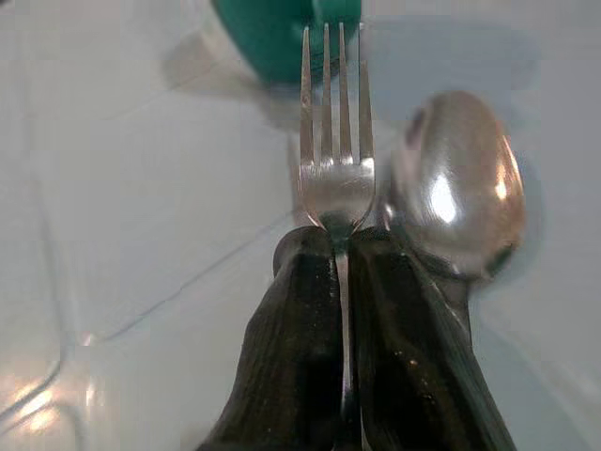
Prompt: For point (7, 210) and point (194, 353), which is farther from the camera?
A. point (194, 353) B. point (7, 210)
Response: B. point (7, 210)

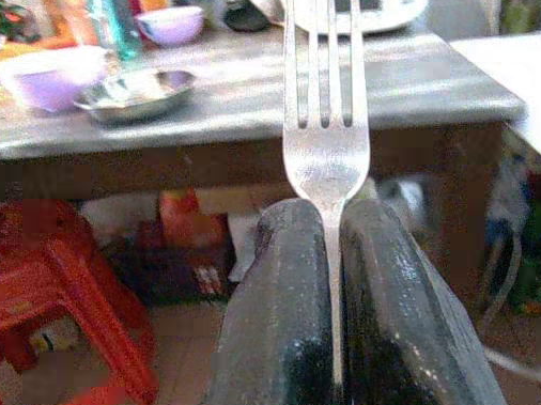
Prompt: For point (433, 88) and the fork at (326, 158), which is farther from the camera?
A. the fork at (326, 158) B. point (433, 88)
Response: B. point (433, 88)

